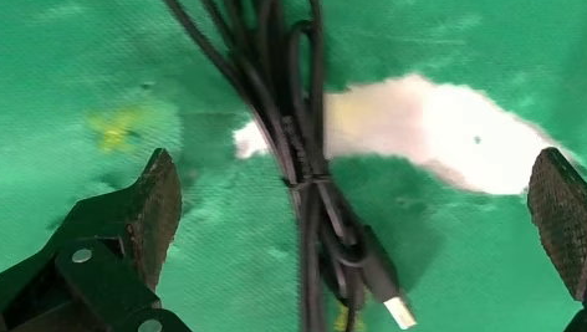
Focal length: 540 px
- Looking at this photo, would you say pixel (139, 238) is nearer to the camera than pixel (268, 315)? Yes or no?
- Yes
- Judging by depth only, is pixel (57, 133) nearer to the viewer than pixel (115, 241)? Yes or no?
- No
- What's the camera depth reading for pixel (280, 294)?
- 0.171 meters
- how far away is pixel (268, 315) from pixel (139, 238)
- 0.068 meters
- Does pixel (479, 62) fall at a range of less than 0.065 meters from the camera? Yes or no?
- No
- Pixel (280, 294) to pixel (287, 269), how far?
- 0.008 meters
